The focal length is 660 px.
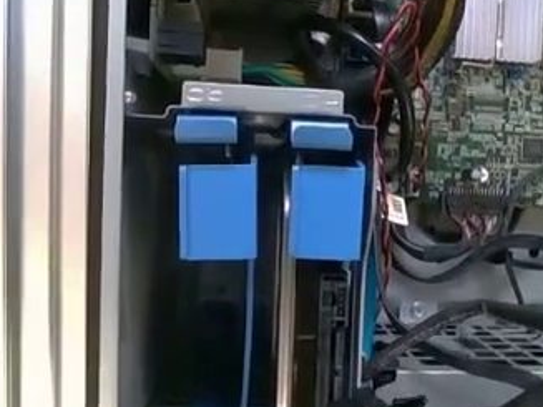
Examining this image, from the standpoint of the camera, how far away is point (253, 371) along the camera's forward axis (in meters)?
0.23

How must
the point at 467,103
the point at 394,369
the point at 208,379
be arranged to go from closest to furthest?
1. the point at 394,369
2. the point at 208,379
3. the point at 467,103

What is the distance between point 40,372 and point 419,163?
214mm

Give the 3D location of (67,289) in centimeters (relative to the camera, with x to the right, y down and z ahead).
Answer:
(-10.1, 4.3, 33.3)

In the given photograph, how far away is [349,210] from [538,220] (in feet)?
0.63

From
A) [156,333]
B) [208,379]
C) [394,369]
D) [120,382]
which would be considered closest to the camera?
[120,382]

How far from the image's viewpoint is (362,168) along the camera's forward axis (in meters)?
0.18

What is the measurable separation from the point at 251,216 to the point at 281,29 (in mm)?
154

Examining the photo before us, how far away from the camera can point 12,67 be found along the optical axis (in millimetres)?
330

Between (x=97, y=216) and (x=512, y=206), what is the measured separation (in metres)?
0.22

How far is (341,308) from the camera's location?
0.617 ft

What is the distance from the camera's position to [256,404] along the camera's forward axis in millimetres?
227

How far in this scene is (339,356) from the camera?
18.9 centimetres

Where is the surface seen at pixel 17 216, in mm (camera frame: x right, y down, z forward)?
(-124, 7, 331)

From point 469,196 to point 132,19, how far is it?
7.89 inches

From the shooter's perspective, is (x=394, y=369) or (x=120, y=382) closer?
(x=120, y=382)

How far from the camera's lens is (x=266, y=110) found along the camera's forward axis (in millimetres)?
181

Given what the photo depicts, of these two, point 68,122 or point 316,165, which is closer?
point 316,165

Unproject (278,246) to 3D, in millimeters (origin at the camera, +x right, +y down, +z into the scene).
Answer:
(2, 13, 193)

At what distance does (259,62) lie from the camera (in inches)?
12.24

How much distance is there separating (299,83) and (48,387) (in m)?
0.20

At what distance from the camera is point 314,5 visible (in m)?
0.28

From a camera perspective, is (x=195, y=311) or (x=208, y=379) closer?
(x=208, y=379)
